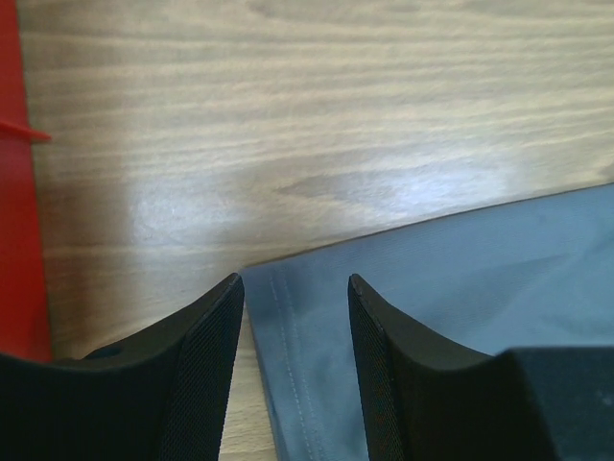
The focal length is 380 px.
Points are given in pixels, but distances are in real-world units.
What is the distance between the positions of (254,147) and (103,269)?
0.099m

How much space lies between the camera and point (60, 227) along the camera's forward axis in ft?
0.611

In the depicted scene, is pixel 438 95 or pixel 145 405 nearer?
pixel 145 405

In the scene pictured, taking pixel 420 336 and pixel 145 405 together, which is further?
pixel 420 336

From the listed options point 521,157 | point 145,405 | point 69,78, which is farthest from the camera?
point 521,157

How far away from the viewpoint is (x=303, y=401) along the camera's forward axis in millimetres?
206

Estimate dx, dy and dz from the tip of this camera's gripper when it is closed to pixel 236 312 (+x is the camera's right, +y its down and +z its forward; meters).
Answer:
(-0.020, 0.009, -0.016)

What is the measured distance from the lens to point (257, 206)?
19.7cm

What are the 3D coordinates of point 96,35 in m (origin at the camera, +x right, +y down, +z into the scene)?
(-0.104, -0.097, 0.181)

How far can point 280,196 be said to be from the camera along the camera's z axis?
7.79 inches

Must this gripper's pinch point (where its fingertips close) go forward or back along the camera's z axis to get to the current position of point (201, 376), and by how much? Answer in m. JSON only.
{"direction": "back", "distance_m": 0.056}

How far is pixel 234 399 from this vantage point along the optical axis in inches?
8.03

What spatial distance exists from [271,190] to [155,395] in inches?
5.55

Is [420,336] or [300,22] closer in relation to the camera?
[420,336]

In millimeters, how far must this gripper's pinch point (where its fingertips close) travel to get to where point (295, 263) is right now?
47

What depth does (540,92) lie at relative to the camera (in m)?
0.210

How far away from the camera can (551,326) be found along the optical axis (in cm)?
22.0

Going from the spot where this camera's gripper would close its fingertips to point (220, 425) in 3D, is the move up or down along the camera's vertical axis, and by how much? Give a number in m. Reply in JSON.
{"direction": "down", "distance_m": 0.038}

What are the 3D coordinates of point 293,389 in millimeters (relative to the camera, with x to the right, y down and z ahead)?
(-9, 84, 203)

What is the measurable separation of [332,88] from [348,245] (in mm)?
83

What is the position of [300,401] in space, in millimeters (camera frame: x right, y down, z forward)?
(-5, 92, 206)

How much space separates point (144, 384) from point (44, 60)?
18.9 centimetres

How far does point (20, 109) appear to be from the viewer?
172mm

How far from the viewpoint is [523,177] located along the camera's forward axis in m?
0.213

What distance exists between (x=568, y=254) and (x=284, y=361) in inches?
6.84

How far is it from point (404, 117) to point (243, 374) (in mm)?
164

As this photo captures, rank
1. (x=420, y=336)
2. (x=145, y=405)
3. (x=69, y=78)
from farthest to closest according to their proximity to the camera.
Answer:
1. (x=69, y=78)
2. (x=420, y=336)
3. (x=145, y=405)
